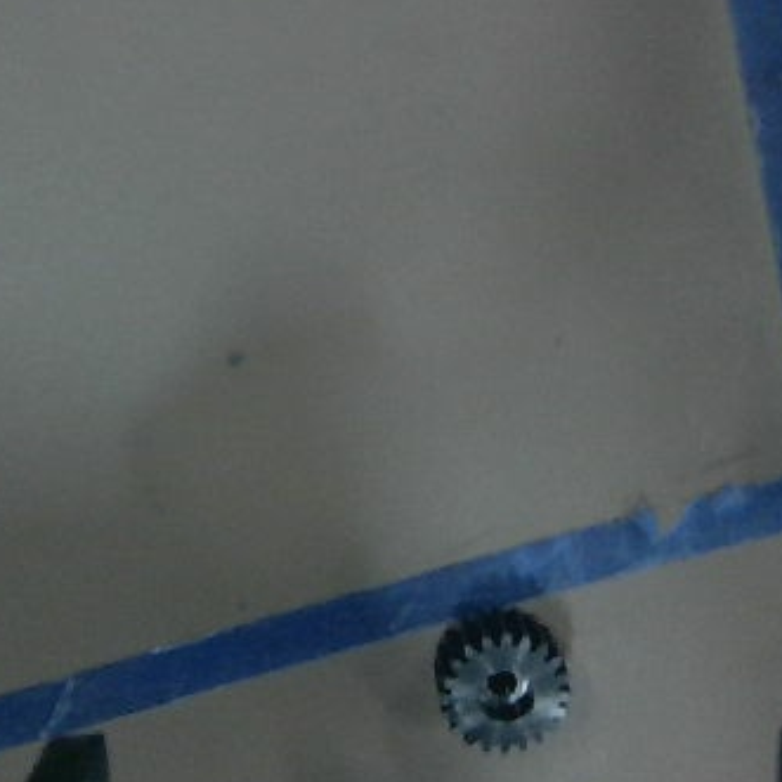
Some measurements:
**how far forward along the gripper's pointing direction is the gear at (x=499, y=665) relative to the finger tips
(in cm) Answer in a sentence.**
In the gripper's forward direction, the gap from the tips to the gear at (x=499, y=665) measures 2.1 cm.

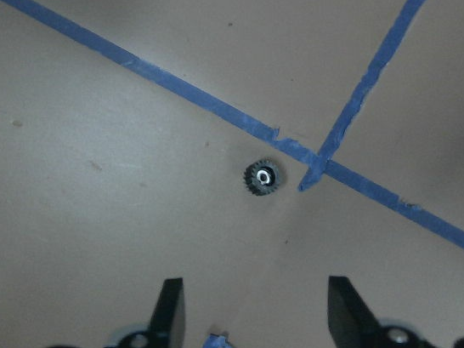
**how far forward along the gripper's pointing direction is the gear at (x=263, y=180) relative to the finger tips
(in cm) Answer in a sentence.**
In the gripper's forward direction, the gap from the tips to the gear at (x=263, y=180) measures 10.2 cm.

